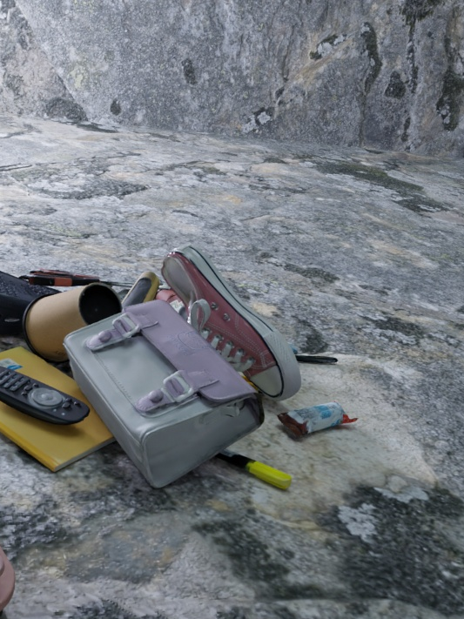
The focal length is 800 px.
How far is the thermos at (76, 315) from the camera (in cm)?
99.6
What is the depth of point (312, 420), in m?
0.964
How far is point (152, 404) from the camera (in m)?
0.822
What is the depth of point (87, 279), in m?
1.159
